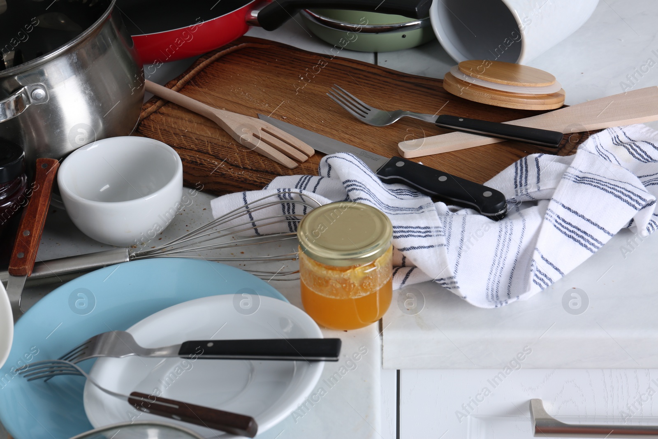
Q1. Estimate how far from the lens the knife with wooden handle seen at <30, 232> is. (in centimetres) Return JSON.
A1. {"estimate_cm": 59.0}

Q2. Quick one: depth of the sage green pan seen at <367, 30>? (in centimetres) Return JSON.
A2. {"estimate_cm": 86.7}

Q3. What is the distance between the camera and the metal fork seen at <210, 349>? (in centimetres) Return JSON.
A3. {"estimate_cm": 51.7}

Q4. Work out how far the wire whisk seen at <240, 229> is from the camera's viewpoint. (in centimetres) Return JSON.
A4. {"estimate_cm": 64.9}

